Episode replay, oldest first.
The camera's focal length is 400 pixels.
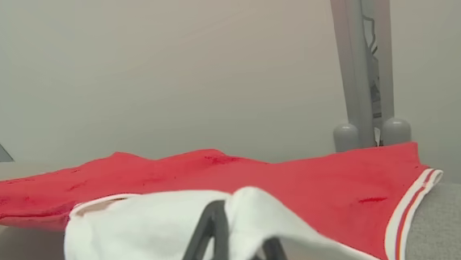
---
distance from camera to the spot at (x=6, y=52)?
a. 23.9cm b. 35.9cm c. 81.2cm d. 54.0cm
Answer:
c. 81.2cm
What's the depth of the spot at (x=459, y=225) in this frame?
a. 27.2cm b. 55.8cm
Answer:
a. 27.2cm
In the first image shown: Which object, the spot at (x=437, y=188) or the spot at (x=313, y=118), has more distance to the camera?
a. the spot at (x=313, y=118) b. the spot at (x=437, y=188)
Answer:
a. the spot at (x=313, y=118)
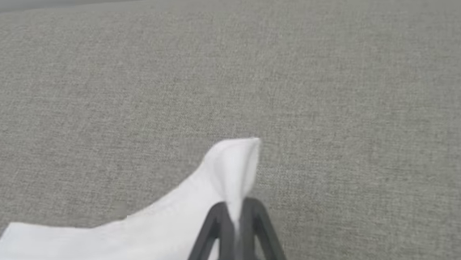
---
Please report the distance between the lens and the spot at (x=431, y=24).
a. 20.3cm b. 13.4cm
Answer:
a. 20.3cm
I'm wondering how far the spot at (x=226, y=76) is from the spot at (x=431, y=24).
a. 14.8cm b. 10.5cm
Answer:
b. 10.5cm
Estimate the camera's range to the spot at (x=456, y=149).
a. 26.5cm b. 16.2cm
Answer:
b. 16.2cm
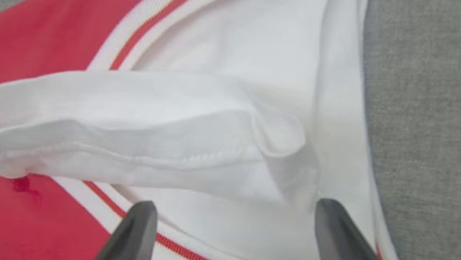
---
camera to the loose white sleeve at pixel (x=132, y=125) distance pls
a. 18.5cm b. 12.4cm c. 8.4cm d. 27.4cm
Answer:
b. 12.4cm
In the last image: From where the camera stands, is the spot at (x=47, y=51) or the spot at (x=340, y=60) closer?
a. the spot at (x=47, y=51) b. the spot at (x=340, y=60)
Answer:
b. the spot at (x=340, y=60)
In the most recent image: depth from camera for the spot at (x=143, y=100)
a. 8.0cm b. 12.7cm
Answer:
b. 12.7cm
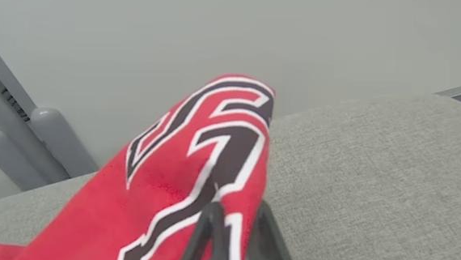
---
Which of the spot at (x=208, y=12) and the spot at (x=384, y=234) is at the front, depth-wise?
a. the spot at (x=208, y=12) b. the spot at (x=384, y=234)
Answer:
b. the spot at (x=384, y=234)
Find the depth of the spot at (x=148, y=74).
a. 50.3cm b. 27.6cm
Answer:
a. 50.3cm
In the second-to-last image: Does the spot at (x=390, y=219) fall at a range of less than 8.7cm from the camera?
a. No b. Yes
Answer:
a. No
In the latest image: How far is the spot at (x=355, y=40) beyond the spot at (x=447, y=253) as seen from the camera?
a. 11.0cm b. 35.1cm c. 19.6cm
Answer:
b. 35.1cm
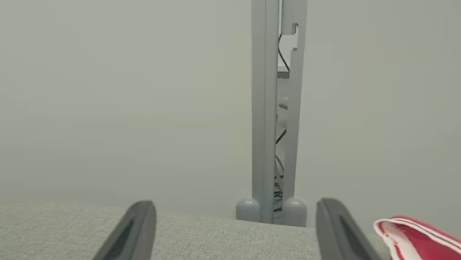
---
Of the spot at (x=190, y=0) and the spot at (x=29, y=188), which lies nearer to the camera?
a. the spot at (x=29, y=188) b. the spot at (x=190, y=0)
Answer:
b. the spot at (x=190, y=0)
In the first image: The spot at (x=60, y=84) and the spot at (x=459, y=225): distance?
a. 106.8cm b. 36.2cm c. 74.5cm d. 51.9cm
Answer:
c. 74.5cm
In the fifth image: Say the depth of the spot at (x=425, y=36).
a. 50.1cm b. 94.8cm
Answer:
a. 50.1cm
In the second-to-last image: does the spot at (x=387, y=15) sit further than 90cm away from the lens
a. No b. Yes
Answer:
a. No
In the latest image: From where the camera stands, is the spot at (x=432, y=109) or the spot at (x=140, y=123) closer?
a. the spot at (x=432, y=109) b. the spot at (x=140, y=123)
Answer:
a. the spot at (x=432, y=109)
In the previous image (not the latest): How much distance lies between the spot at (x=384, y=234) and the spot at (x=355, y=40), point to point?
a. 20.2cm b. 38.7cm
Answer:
b. 38.7cm
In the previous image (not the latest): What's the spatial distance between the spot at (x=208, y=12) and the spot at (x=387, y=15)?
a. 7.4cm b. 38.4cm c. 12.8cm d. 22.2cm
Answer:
d. 22.2cm
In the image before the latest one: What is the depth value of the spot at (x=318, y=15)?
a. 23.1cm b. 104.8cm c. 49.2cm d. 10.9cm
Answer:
c. 49.2cm
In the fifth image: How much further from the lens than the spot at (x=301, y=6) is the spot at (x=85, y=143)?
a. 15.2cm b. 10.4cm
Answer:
b. 10.4cm
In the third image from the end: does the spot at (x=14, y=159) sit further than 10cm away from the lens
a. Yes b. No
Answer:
a. Yes
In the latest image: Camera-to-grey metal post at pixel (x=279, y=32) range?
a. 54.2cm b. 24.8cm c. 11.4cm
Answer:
a. 54.2cm
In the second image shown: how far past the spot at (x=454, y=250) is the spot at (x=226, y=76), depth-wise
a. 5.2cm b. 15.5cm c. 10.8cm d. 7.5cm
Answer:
d. 7.5cm
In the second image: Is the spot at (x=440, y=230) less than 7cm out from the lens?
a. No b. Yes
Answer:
a. No
